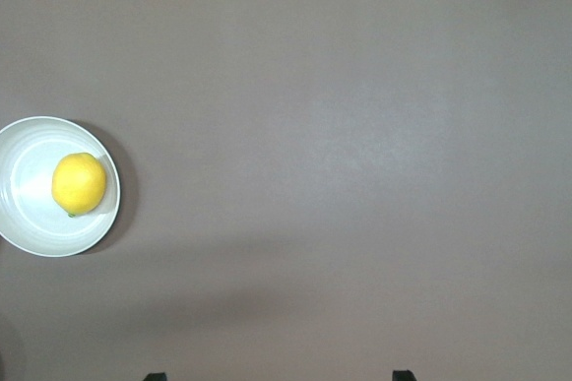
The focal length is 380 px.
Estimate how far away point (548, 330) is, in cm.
60.2
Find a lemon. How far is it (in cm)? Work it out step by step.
Position in the image: (80, 183)
Edges: (58, 204), (100, 162)
Span in the image = √((100 − 58)² + (204 − 162)²) = 59 px
True span ≈ 7.7 cm
Distance = focal length × true span ÷ span in the image = 380 × 7.7 ÷ 59 = 49.6 cm
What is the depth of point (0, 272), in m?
0.57
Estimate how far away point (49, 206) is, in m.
0.55
